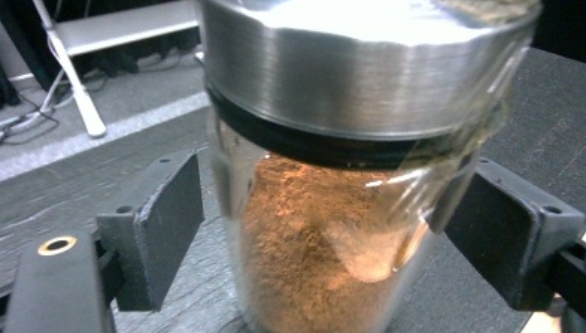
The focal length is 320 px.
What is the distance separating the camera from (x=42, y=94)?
190.1 cm

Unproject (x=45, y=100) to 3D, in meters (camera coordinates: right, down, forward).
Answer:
(-1.404, -0.372, 1.820)

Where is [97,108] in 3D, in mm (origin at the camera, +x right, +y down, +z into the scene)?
(-1093, -326, 1800)

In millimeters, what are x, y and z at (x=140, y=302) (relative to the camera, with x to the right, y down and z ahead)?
(-38, 34, 80)

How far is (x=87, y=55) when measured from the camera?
1985mm

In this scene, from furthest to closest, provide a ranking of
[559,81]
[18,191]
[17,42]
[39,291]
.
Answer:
1. [17,42]
2. [559,81]
3. [18,191]
4. [39,291]

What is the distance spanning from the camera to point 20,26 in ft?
5.57

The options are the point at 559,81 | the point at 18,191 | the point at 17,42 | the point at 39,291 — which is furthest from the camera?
the point at 17,42

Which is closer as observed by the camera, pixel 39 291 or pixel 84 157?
pixel 39 291

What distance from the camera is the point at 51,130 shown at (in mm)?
1660

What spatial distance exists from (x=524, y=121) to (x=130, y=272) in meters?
0.61

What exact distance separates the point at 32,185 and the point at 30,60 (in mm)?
1882

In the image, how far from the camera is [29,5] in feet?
5.52

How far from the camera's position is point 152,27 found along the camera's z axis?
6.484 feet

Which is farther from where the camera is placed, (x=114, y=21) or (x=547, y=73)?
(x=114, y=21)

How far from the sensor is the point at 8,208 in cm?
37.4

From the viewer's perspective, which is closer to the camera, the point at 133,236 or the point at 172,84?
the point at 133,236

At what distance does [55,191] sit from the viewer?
39.6 centimetres

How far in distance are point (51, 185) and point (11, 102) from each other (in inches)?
75.56

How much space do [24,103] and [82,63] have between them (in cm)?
39.5

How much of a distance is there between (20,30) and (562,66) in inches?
91.00

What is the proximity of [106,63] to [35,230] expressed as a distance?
6.867ft

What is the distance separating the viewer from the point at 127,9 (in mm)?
1973
